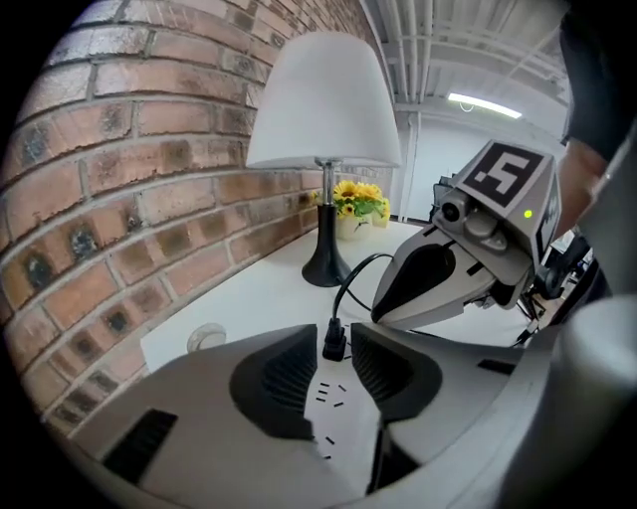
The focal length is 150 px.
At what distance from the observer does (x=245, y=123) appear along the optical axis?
207 mm

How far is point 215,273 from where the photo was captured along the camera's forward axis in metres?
0.235

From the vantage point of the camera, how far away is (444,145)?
7.603 feet

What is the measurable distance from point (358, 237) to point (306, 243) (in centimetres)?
15.5

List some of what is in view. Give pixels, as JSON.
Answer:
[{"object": "power strip", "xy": [334, 399]}]

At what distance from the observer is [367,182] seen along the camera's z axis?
43.52 inches

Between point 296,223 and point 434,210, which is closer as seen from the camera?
point 296,223

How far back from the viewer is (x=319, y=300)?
0.742 feet

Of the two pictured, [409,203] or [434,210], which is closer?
[434,210]

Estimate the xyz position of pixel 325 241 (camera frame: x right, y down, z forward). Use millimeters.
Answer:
(-5, -13, 254)

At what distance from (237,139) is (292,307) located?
11.88 inches

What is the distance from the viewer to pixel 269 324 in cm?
18.1

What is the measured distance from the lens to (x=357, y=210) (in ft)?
1.156

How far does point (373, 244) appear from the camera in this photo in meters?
0.418

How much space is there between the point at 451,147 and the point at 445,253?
3.917 meters

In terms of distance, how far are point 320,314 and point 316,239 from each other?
0.272m

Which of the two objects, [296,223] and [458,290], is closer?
[458,290]

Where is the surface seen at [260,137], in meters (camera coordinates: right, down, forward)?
(-0.068, -0.110, 0.121)
